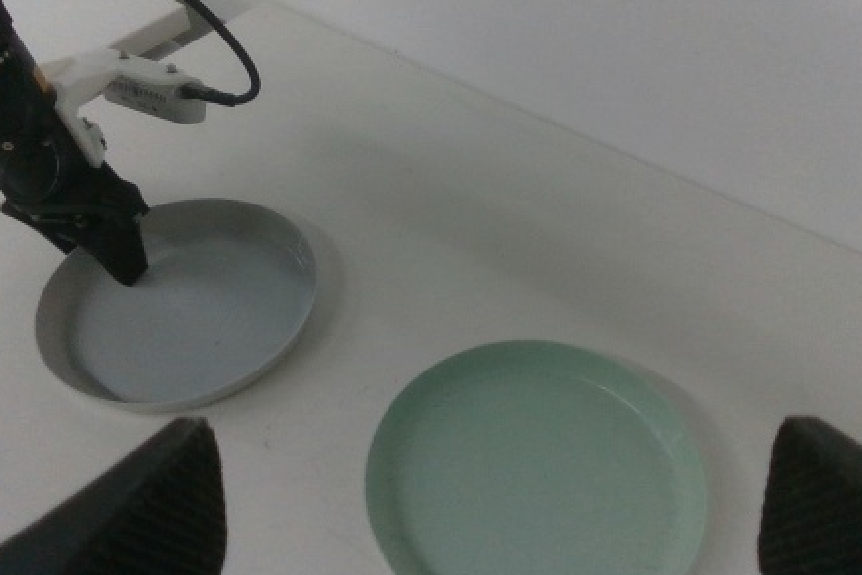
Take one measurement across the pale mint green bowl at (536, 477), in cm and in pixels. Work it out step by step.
Physical size: about 18.9 cm
Opposite edges: (366, 472), (702, 472)
Apparent size = 702 - 366 = 336 px
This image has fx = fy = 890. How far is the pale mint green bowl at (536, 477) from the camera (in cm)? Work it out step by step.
Depth = focal length * physical size / apparent size = 890 * 18.9 / 336 = 50.1 cm
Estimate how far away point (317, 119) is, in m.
0.748
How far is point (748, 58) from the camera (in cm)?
60.1
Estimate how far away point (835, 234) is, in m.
0.639
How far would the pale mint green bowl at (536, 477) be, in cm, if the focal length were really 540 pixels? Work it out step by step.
Depth = focal length * physical size / apparent size = 540 * 18.9 / 336 = 30.4 cm
